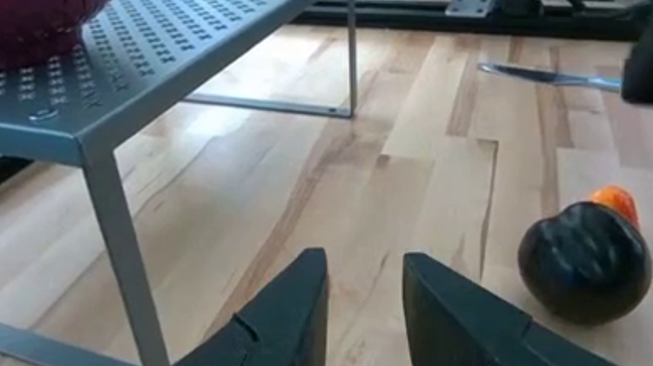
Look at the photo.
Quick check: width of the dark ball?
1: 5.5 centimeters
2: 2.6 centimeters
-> 1
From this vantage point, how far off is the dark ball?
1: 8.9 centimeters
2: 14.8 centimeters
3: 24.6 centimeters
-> 3
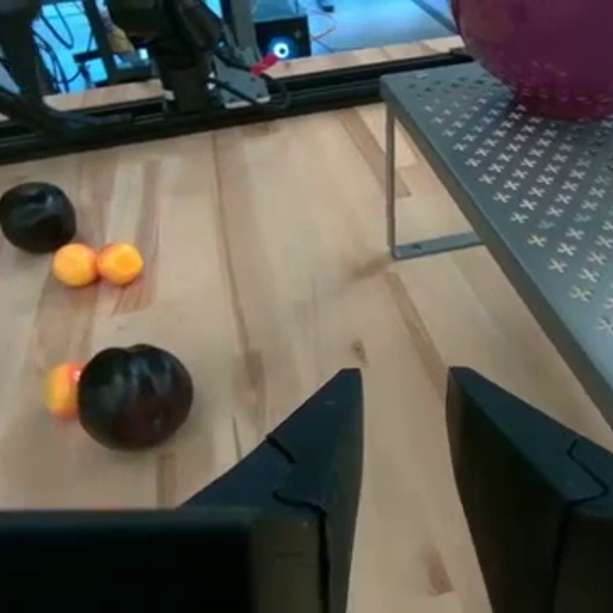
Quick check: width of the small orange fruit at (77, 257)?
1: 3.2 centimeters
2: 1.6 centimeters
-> 1
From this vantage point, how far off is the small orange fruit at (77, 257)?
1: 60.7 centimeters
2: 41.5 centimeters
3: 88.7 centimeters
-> 2
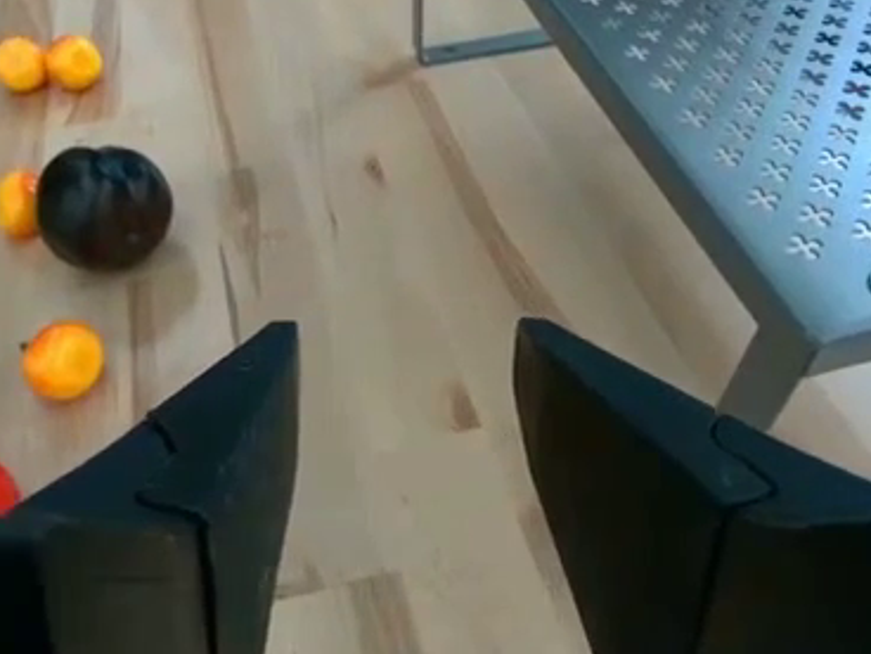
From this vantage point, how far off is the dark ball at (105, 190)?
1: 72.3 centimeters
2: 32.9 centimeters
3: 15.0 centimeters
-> 2
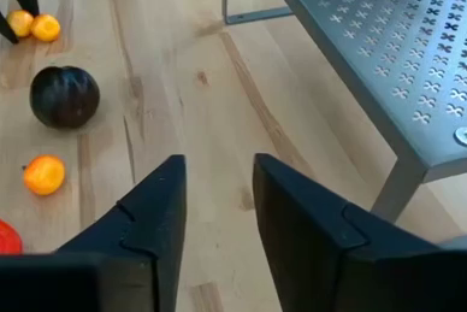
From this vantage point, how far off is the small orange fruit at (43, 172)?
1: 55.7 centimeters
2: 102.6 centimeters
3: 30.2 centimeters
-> 3
